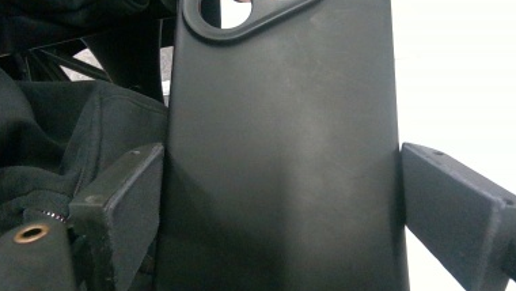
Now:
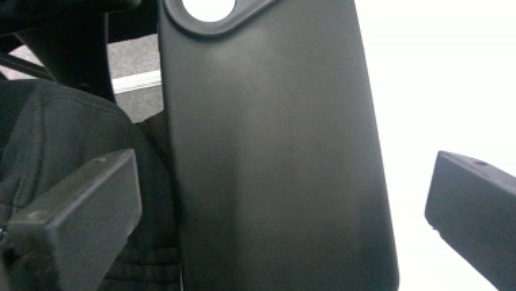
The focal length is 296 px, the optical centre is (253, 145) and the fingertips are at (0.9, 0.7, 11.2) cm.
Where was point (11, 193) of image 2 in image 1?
[72, 186]
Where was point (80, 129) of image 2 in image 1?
[133, 128]
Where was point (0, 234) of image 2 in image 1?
[62, 223]
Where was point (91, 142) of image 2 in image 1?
[142, 140]
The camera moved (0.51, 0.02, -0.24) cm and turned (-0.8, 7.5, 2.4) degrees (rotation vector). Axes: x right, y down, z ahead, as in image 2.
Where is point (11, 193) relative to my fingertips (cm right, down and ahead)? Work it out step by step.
In image 1: (72, 186)
Lens distortion: small
Without the rotation = (72, 186) rotated by (0.8, -7.5, -2.4) degrees = (16, 195)
Disparity in x = 16 − 11 = 5 px, too small to triangulate
Depth by eye ≈ 16.9 cm
Right of the camera ≈ -14.0 cm
Down from the camera ≈ 2.8 cm
Offset = (right, down, depth) − fingertips = (-14.0, 2.8, 16.9) − (0.9, 0.7, 11.2) = (-14.9, 2.1, 5.7) cm
Between the fingers? no
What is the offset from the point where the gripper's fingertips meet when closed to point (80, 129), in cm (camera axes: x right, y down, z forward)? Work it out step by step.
In image 1: (133, 128)
Lens distortion: small
Without the rotation = (133, 128) rotated by (0.8, -7.5, -2.4) degrees = (84, 129)
Disparity in x = 84 − 80 = 4 px, too small to triangulate
Depth by eye ≈ 24.2 cm
Right of the camera = (x − centre x) × depth / focal length = (80 − 253) × 24.2 / 296 = -14.1 cm
Down from the camera = (y − centre y) × depth / focal length = (129 − 145) × 24.2 / 296 = -1.3 cm
Offset = (right, down, depth) − fingertips = (-14.1, -1.3, 24.2) − (0.9, 0.7, 11.2) = (-15.0, -2.0, 13.0) cm
Between the fingers? no
